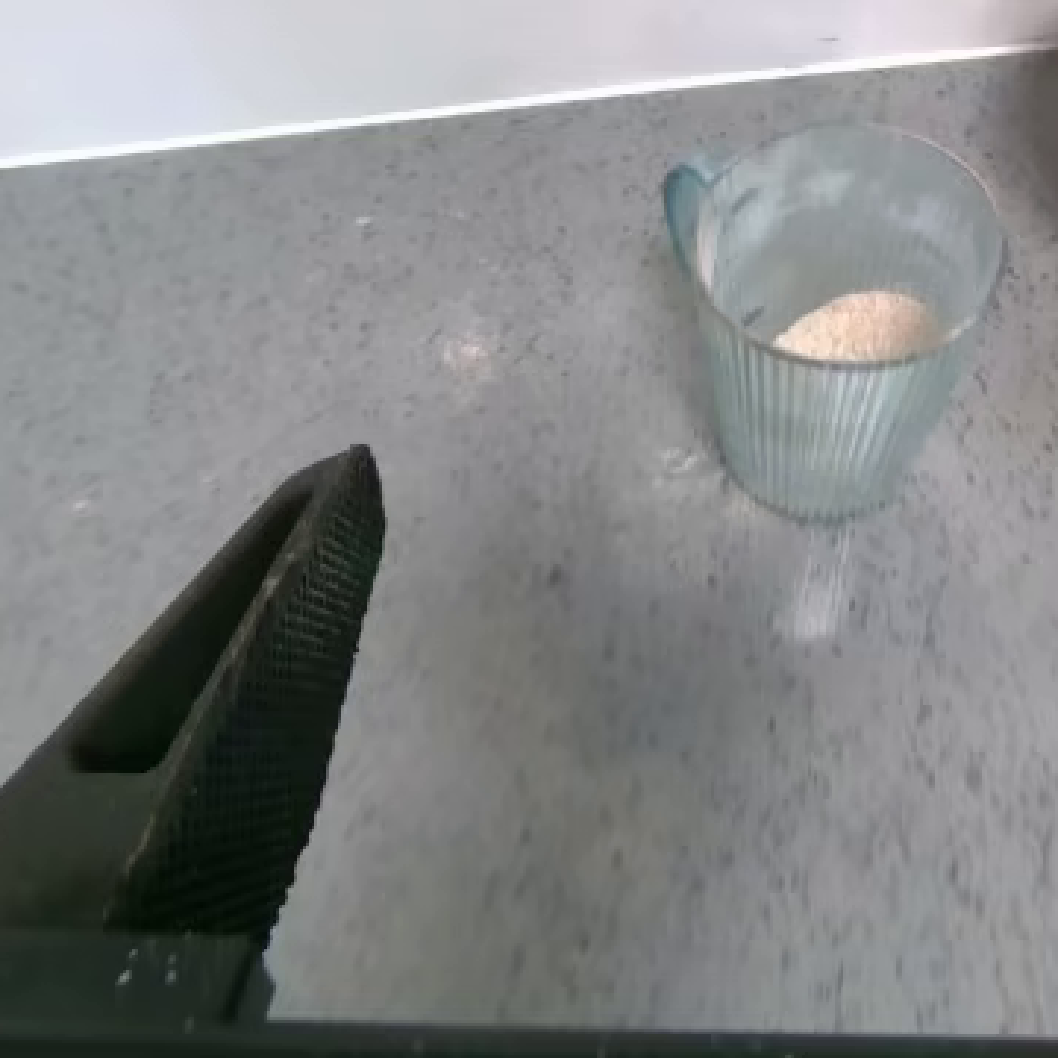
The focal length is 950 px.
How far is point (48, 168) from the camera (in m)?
0.452
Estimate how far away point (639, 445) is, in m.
0.358
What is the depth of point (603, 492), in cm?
35.0
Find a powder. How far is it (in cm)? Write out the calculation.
Location: (874, 324)
Endpoints: (792, 326), (936, 326)
Span in the image = 936 - 792 = 144 px
Physical span ≈ 4.5 cm
Distance = focal length · physical span / span in the image = 950 · 4.5 / 144 = 29.7 cm
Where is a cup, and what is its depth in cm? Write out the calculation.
Location: (847, 210)
Endpoints: (812, 131), (896, 486)
Span in the image = √((896 - 812)² + (486 - 131)²) = 365 px
Physical span ≈ 11.4 cm
Distance = focal length · physical span / span in the image = 950 · 11.4 / 365 = 29.7 cm
